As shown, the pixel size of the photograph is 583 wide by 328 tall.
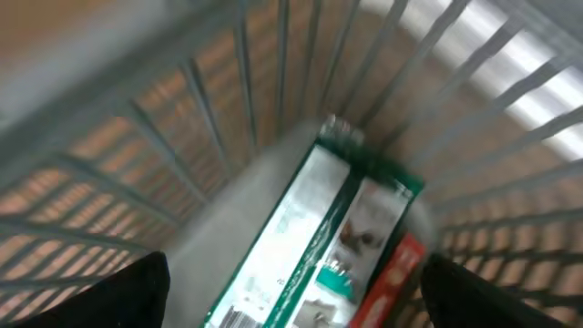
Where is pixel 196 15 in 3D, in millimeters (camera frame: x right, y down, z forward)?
(-45, -69, 137)

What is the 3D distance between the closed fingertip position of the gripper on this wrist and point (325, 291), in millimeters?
249

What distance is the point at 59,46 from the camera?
0.355 feet

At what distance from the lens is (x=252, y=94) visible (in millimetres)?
226

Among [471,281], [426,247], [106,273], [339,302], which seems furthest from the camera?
[426,247]

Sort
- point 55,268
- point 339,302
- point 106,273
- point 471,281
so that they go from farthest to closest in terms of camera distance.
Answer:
point 339,302
point 106,273
point 55,268
point 471,281

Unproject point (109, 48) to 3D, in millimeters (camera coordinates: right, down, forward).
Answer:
(-74, -47, 118)

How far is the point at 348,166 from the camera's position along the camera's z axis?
0.363 meters

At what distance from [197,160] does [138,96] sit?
9.4 centimetres

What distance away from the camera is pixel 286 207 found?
0.344 metres

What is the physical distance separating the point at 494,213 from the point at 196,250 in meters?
0.306

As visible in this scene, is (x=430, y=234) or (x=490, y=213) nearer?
(x=490, y=213)

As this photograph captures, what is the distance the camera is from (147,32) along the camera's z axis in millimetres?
126

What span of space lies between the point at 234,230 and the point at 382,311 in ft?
0.601

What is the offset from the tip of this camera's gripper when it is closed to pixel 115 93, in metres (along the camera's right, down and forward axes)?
(-0.079, -0.065, 0.036)

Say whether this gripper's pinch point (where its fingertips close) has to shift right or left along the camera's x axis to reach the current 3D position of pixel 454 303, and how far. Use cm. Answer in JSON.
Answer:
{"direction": "right", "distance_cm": 4.4}

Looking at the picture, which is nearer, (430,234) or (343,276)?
(343,276)

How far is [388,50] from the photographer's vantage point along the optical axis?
0.816 ft

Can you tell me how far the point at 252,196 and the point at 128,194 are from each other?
0.167 meters

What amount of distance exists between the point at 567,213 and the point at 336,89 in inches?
8.71

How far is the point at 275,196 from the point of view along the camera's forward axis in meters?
0.350

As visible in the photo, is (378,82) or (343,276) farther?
(343,276)

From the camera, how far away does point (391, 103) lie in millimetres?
291

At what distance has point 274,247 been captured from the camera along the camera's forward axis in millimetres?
329

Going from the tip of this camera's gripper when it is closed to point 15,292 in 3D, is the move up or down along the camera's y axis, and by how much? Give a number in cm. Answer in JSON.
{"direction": "down", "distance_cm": 4.0}

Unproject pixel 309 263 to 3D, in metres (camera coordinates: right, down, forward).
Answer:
(0.017, 0.110, 0.326)

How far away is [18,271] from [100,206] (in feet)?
0.165
